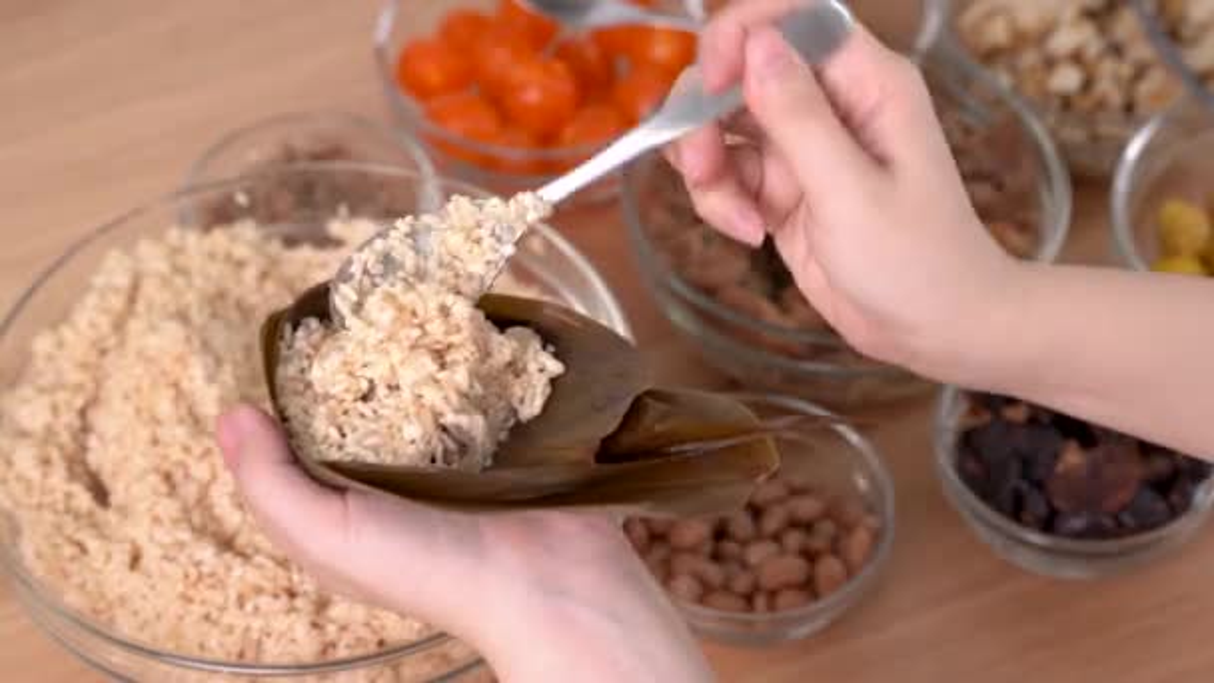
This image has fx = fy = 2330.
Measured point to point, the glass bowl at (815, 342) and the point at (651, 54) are 0.172 m apart.
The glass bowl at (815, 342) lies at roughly 0.860 m from the camera.
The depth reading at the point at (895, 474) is 0.877 m.
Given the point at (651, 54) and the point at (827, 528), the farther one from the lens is the point at (651, 54).
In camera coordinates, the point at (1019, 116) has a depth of 0.937 m.
